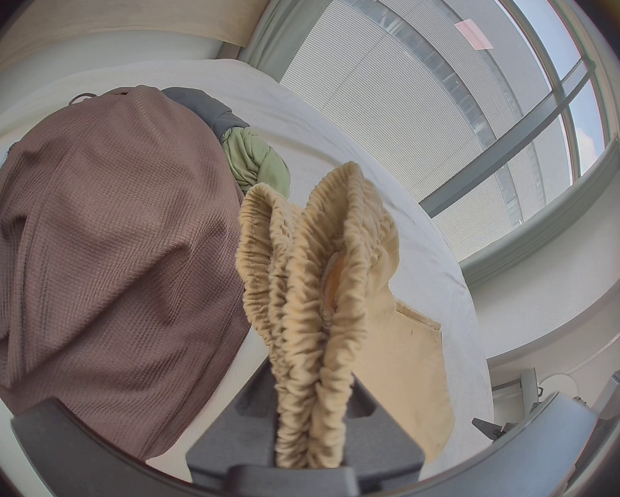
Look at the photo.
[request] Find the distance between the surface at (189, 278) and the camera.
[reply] 11.0 cm
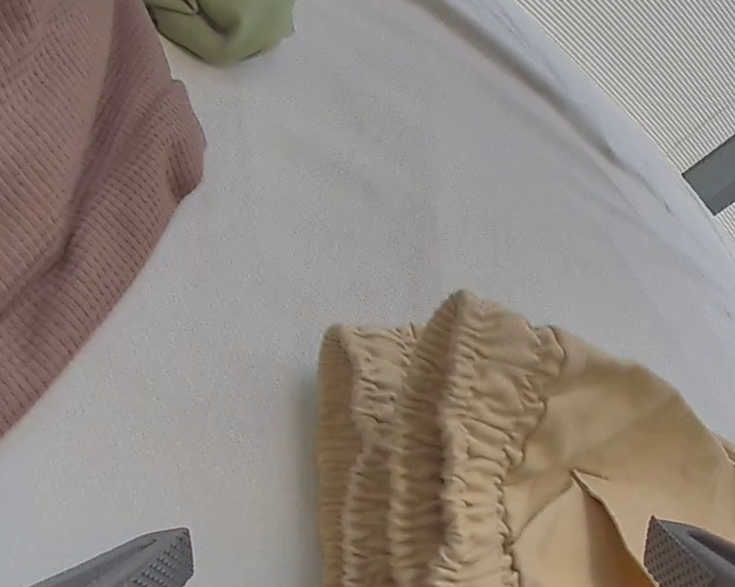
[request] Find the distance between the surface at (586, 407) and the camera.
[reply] 13.1 cm
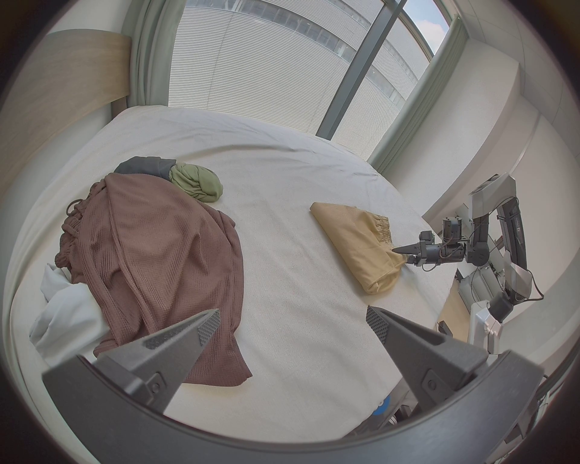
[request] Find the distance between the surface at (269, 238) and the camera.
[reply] 31.3 cm
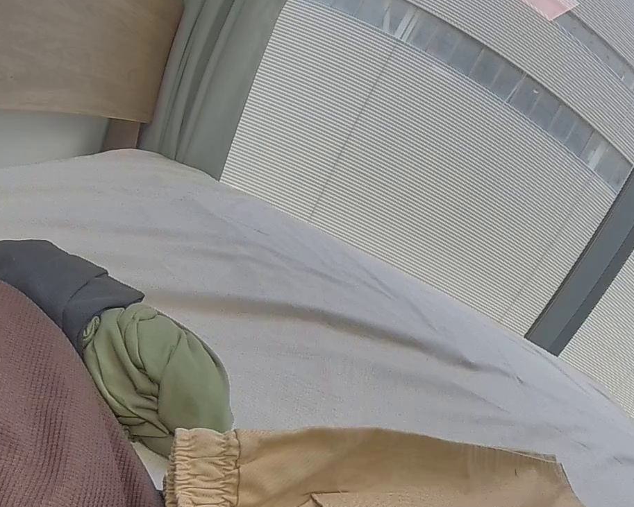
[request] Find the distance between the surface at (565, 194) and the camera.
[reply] 120.3 cm
